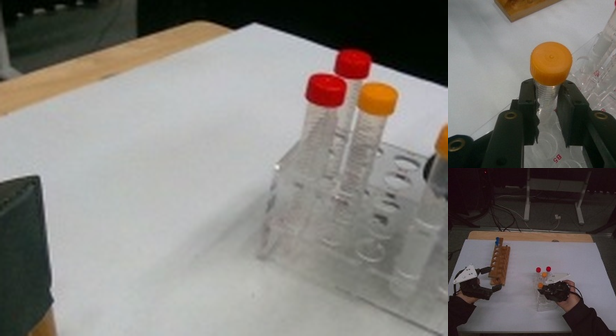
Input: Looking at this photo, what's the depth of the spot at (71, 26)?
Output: 93.0 in
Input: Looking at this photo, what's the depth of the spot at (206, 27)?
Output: 28.9 in
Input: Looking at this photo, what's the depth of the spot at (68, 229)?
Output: 13.0 in
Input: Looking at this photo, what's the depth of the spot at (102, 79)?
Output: 22.1 in
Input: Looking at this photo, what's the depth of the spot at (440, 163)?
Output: 9.4 in
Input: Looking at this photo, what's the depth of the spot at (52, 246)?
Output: 12.5 in
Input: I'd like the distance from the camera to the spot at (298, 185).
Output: 11.1 in
